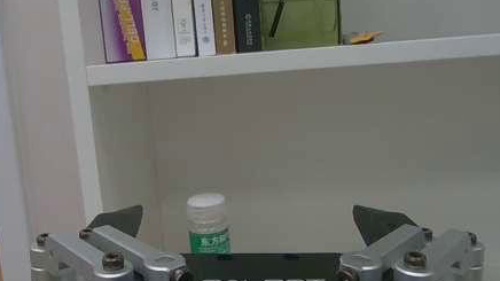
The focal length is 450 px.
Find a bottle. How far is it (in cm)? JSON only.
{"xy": [206, 218], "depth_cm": 44.5}
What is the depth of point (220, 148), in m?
0.659
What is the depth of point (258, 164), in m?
0.660
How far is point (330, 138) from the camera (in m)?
0.649
